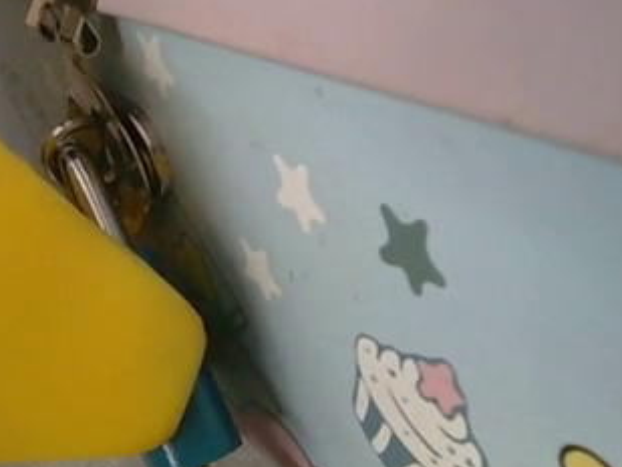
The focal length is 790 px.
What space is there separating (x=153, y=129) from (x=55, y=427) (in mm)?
32

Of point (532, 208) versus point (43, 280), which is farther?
point (43, 280)

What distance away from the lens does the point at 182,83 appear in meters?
0.073

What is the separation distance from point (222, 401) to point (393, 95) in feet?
0.149

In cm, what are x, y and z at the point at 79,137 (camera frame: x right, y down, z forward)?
(-2.6, -1.1, 8.8)

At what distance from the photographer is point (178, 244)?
0.092m

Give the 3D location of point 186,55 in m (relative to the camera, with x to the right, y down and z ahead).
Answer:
(-0.011, -0.015, 0.069)

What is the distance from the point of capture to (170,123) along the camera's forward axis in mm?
79

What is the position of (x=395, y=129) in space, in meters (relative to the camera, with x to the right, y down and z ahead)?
(0.005, -0.007, 0.053)

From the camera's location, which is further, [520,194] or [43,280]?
[43,280]

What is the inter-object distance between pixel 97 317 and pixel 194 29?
0.027m

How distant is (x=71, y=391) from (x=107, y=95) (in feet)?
0.115

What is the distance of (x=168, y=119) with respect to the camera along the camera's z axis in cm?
8.0

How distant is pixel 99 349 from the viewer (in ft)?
0.233

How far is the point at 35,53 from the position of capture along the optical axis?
4.17 inches

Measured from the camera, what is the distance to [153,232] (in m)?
0.097

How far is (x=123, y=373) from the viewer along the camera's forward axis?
2.88 inches

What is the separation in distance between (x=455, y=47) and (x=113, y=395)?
0.045m

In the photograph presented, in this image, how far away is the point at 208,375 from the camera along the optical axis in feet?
0.281
